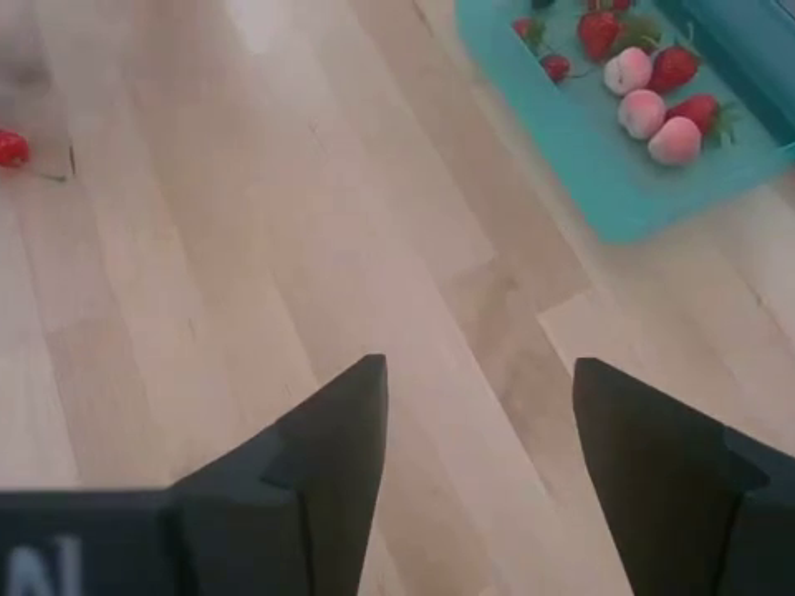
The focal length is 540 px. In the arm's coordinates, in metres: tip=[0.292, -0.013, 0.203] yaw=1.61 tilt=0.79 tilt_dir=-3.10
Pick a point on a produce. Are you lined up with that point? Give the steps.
Produce: at (676, 141)
Where the gripper would land if lowered straight down: (459, 489)
Error right in the picture ≈ 0.153 m
Error up in the picture ≈ 0.226 m
Picture right, in the arm's axes = (cos(yaw), sin(yaw)) = (cos(1.61), sin(1.61)) = (-0.039, 0.999)
Picture up, in the arm's axes = (-sin(yaw), cos(yaw)) = (-0.999, -0.039)
Move = error right * picture right + error up * picture up = 0.153 * (-0.039, 0.999) + 0.226 * (-0.999, -0.039) = (-0.232, 0.144) m
Goal = tip + move = (0.292, -0.013) + (-0.232, 0.144) = (0.060, 0.131) m
Distance to move = sqrt((-0.232)^2 + 0.144^2) = 0.273 m
Lined up (within 0.02 m)? 0.273 >= 0.02, so no
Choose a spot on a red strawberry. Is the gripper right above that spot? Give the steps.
Red strawberry: at (676, 63)
Where the gripper would land if lowered straight down: (459, 489)
Error right in the picture ≈ 0.166 m
Error up in the picture ≈ 0.299 m
Picture right, in the arm's axes = (cos(yaw), sin(yaw)) = (cos(1.61), sin(1.61)) = (-0.039, 0.999)
Picture up, in the arm's axes = (-sin(yaw), cos(yaw)) = (-0.999, -0.039)
Move = error right * picture right + error up * picture up = 0.166 * (-0.039, 0.999) + 0.299 * (-0.999, -0.039) = (-0.305, 0.154) m
Goal = tip + move = (0.292, -0.013) + (-0.305, 0.154) = (-0.013, 0.141) m
Distance to move = sqrt((-0.305)^2 + 0.154^2) = 0.342 m
Lined up (within 0.02 m)? 0.342 >= 0.02, so no
